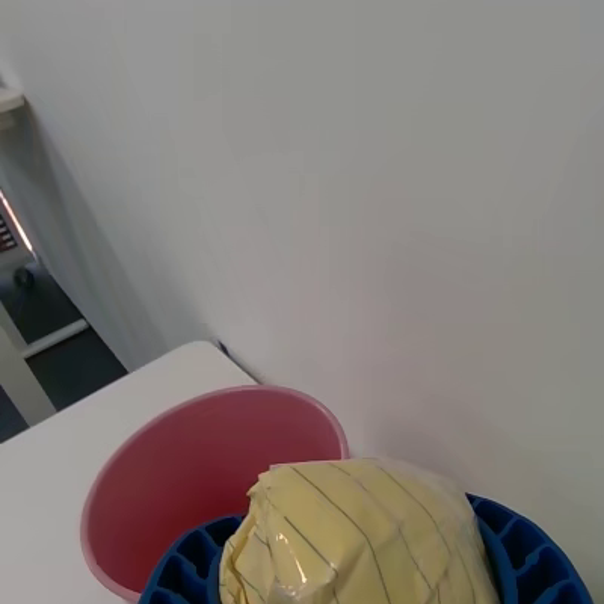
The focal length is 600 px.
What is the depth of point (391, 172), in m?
0.376
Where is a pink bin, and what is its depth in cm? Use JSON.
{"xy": [181, 491], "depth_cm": 44.7}
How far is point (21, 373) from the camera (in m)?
1.550
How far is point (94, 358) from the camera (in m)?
2.481
